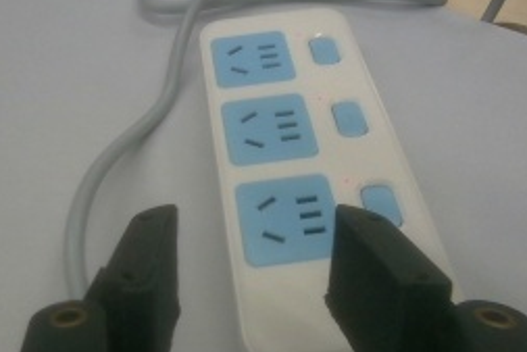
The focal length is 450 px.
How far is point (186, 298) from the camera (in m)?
0.177
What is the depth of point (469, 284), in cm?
17.2
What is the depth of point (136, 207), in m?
0.201
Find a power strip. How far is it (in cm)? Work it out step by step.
Pixel: (309, 155)
Opposite edges: (224, 207), (414, 179)
Apparent size = √((414 − 224)² + (207 − 179)²) = 192 px
Actual size ≈ 7.0 cm
Depth = focal length × actual size ÷ apparent size = 450 × 7.0 ÷ 192 = 16.4 cm
